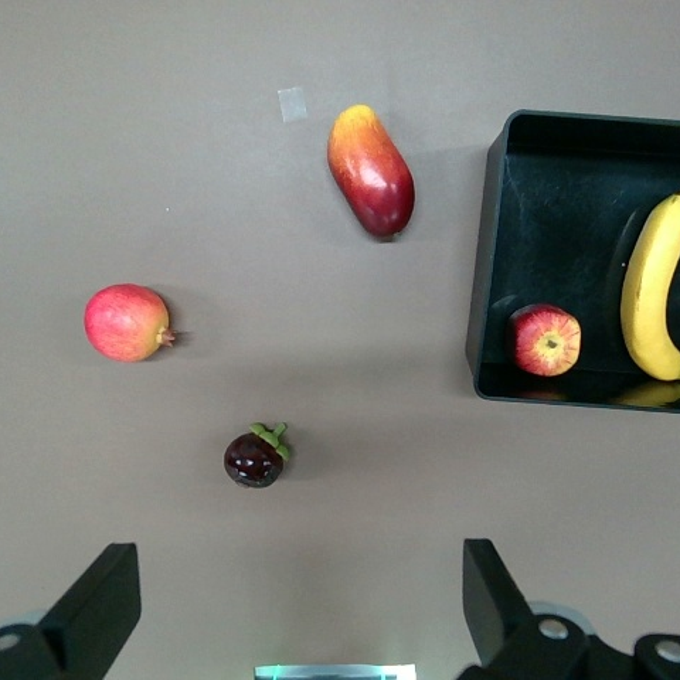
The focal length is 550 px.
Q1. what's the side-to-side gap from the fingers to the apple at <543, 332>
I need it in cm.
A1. 19.9 cm right.

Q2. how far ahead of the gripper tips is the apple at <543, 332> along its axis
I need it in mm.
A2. 348 mm.

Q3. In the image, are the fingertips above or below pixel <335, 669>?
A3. Above.

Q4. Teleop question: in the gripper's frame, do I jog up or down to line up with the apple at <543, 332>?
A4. Up.

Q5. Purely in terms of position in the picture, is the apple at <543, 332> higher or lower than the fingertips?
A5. Higher.

